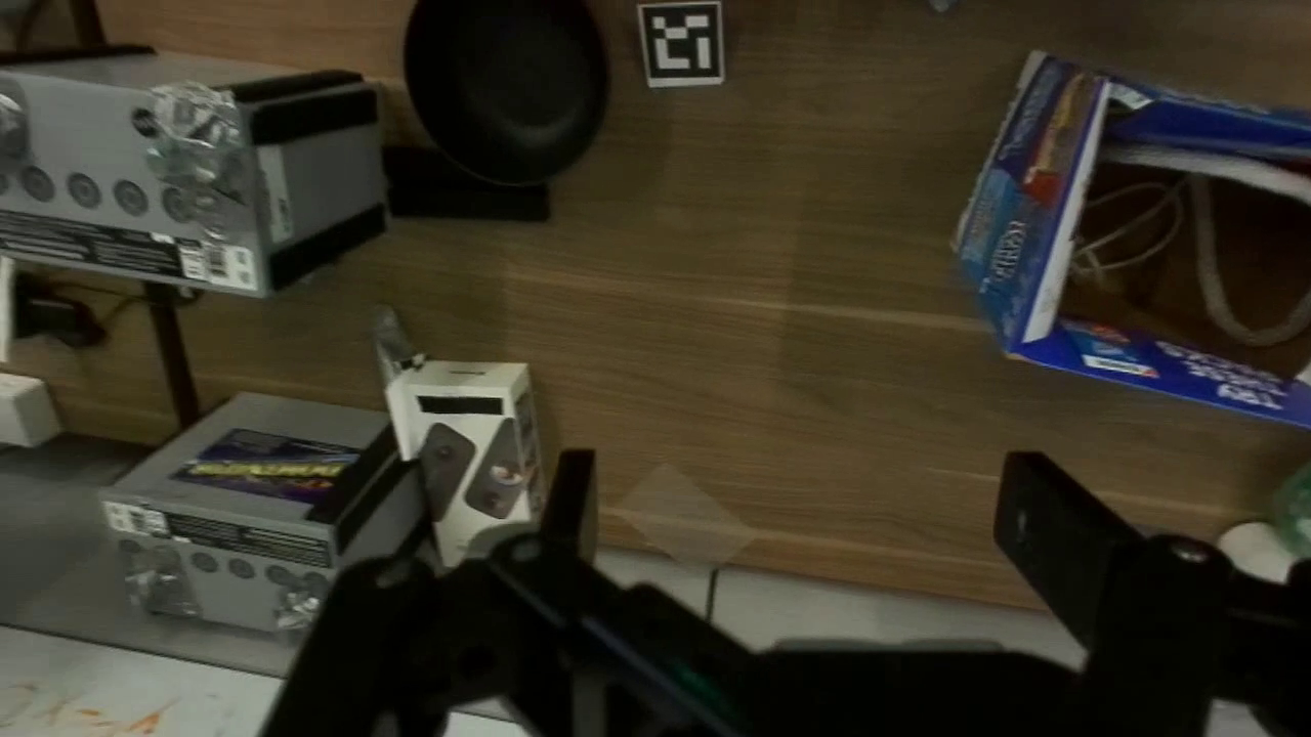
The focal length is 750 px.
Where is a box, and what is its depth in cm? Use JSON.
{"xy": [1127, 351], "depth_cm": 49.0}
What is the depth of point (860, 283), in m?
0.689
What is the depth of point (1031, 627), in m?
0.816
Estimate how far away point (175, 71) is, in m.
0.606
